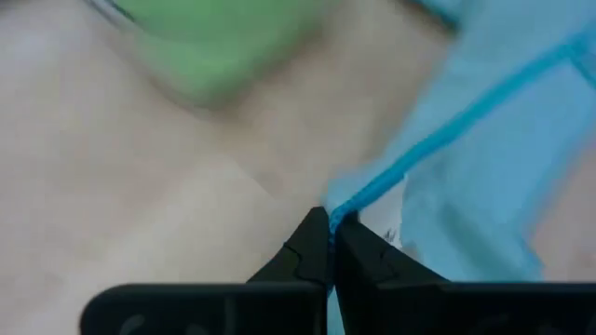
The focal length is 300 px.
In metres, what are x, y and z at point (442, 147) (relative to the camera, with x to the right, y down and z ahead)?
(0.114, -0.018, 0.240)

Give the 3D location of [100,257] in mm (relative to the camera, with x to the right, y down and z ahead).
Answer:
(-132, 57, 196)

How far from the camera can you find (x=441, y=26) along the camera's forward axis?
30.8 centimetres

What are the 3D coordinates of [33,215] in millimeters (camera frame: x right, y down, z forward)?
(-175, 30, 196)

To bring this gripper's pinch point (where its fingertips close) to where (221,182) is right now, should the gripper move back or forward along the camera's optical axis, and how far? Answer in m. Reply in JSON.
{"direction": "forward", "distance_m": 0.114}

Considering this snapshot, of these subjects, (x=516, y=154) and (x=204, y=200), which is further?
(x=516, y=154)

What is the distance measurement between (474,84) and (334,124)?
0.432 ft

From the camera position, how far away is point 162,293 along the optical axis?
0.115 ft

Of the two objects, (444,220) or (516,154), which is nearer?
(444,220)

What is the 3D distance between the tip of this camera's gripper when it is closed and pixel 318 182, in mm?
128

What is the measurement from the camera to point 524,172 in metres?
0.26

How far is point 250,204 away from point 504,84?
0.25 metres

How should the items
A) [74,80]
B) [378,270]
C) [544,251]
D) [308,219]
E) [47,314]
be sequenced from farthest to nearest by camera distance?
[544,251] → [74,80] → [47,314] → [308,219] → [378,270]

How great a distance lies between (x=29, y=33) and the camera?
0.23 metres

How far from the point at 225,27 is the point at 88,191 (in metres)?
0.15

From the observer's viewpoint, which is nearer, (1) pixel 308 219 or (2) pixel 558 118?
(1) pixel 308 219

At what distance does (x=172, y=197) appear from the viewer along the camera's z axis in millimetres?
214

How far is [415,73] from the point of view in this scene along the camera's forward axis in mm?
286

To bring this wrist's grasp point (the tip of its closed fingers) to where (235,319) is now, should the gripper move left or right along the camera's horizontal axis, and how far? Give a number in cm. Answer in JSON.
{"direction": "left", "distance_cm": 1.8}

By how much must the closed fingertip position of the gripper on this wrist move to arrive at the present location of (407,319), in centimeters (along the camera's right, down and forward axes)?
(0.6, 0.4, -6.4)

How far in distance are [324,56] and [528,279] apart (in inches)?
9.92

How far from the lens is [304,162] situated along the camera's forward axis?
0.24m

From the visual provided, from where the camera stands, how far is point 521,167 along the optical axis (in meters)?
0.26

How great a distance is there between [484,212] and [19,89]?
36.5 centimetres

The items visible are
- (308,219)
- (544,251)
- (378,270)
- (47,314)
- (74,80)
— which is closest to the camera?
(378,270)

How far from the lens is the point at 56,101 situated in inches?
8.57

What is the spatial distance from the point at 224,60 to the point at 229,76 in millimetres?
18
